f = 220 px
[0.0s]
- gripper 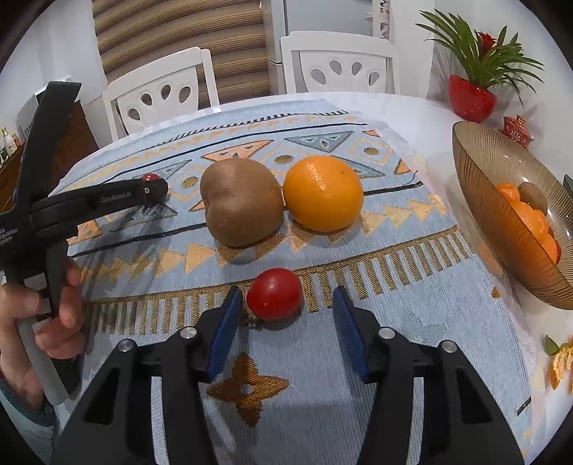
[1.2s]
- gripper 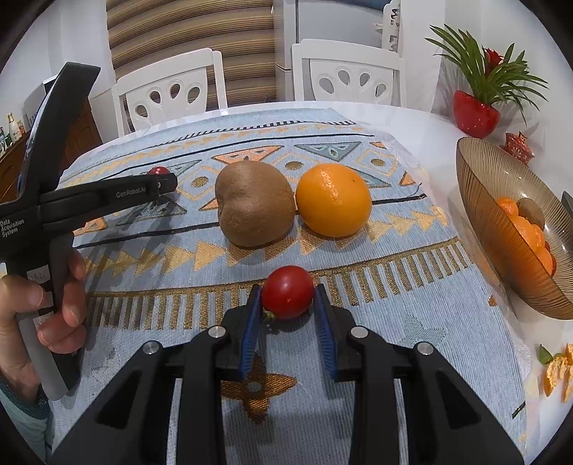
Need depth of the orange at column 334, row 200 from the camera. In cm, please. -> 14.0
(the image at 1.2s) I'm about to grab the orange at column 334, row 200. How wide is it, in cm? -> 5.2
